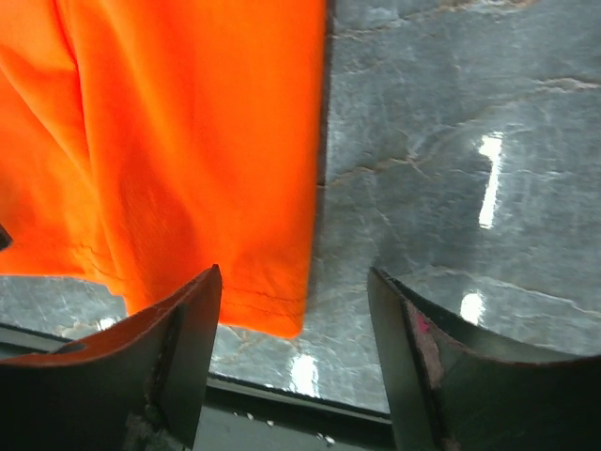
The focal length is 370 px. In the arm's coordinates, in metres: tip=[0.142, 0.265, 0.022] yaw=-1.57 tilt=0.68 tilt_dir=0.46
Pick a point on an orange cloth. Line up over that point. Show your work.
Orange cloth: at (160, 121)
Going straight down, the gripper lands at: (300, 270)
Offset right in the image ≈ -0.059 m
Offset up in the image ≈ 0.061 m
Image right, in the arm's axes = (cos(yaw), sin(yaw)) = (cos(-1.57), sin(-1.57)) = (0.001, -1.000)
Image up, in the arm's axes = (-sin(yaw), cos(yaw)) = (1.000, 0.001)
Move = offset right · image right + offset up · image up = -0.059 · (0.001, -1.000) + 0.061 · (1.000, 0.001) = (0.061, 0.059) m
Goal = tip + move = (0.142, 0.265) + (0.061, 0.059) = (0.203, 0.324) m
Length of the move = √(0.061² + 0.059²) = 0.085 m
Lined up to begin with (within 0.02 m)? 0.085 ≥ 0.02, so no
